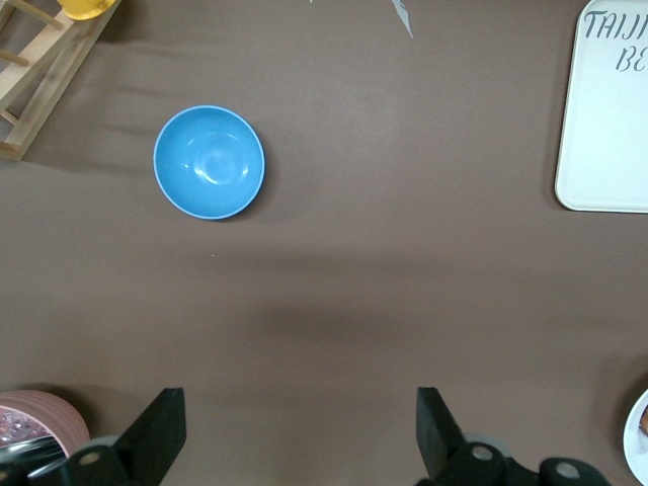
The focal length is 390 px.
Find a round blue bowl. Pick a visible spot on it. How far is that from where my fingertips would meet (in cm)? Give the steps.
Where the fingertips would meet: pixel (302, 395), depth: about 16.4 cm
Round blue bowl: pixel (210, 163), depth: about 51.0 cm
Forward = object depth - fingertip depth = 51.0 - 16.4 = 34.6 cm
Right of the fingertips: about -14.2 cm
Down from the fingertips: about -17.2 cm
Distance = sqrt(forward^2 + right^2 + down^2) = sqrt(34.6^2 + (-14.2)^2 + (-17.2)^2) = 41.2 cm
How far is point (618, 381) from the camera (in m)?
0.573
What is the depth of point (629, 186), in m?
0.522
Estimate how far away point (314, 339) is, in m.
0.564
